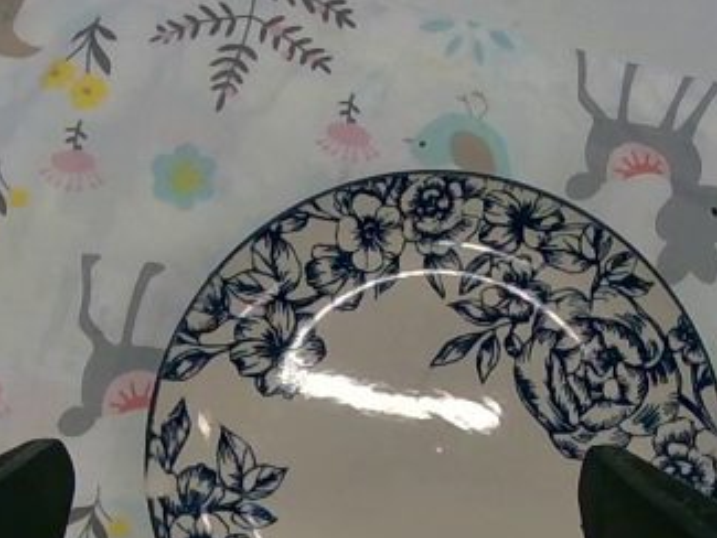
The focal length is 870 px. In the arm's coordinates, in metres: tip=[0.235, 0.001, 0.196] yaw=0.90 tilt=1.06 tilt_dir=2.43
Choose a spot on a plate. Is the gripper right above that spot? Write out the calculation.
Plate: pixel (393, 375)
Going straight down, the gripper lands at: (315, 488)
Error right in the image ≈ 0.030 m
Error up in the image ≈ 0.043 m
Image right, in the arm's axes = (cos(yaw), sin(yaw)) = (cos(0.90), sin(0.90)) = (0.622, 0.783)
Image up, in the arm's axes = (-sin(yaw), cos(yaw)) = (-0.783, 0.622)
Move = error right × image right + error up × image up = 0.030 × (0.622, 0.783) + 0.043 × (-0.783, 0.622) = (-0.015, 0.050) m
Goal = tip + move = (0.235, 0.001) + (-0.015, 0.050) = (0.220, 0.051) m
Length of the move = √((-0.015)² + 0.050²) = 0.052 m
Lined up (within 0.02 m)? 0.052 ≥ 0.02, so no
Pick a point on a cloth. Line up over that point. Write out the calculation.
Cloth: pixel (73, 126)
Going straight down, the gripper lands at: (315, 488)
Error right in the image ≈ -0.099 m
Error up in the image ≈ 0.145 m
Image right, in the arm's axes = (cos(yaw), sin(yaw)) = (cos(0.90), sin(0.90)) = (0.622, 0.783)
Image up, in the arm's axes = (-sin(yaw), cos(yaw)) = (-0.783, 0.622)
Move = error right × image right + error up × image up = -0.099 × (0.622, 0.783) + 0.145 × (-0.783, 0.622) = (-0.175, 0.013) m
Goal = tip + move = (0.235, 0.001) + (-0.175, 0.013) = (0.060, 0.014) m
Length of the move = √((-0.175)² + 0.013²) = 0.175 m
Lined up before the move (within 0.02 m)? 0.175 ≥ 0.02, so no
